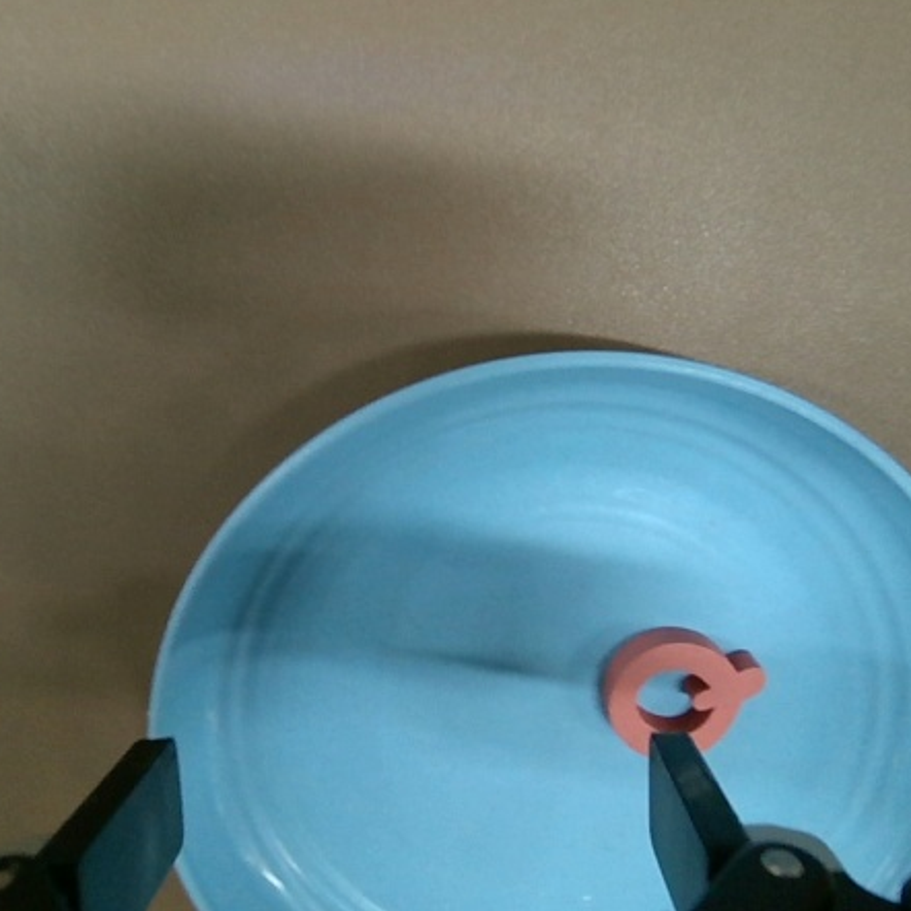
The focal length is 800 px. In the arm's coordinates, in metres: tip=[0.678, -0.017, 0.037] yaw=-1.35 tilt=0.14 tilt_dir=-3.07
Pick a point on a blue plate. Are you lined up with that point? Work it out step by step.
Blue plate: at (425, 574)
Where the gripper would land: (426, 661)
Offset right in the image ≈ 0.000 m
Offset up in the image ≈ 0.024 m
Image right, in the arm's axes = (cos(yaw), sin(yaw)) = (cos(-1.35), sin(-1.35)) = (0.219, -0.976)
Image up, in the arm's axes = (-sin(yaw), cos(yaw)) = (0.976, 0.219)
Move = offset right · image right + offset up · image up = 0.000 · (0.219, -0.976) + 0.024 · (0.976, 0.219) = (0.023, 0.005) m
New position = tip + move = (0.678, -0.017) + (0.023, 0.005) = (0.701, -0.012) m
Length of the move = √(0.023² + 0.005²) = 0.024 m
Lined up (within 0.02 m)? 0.024 ≥ 0.02, so no
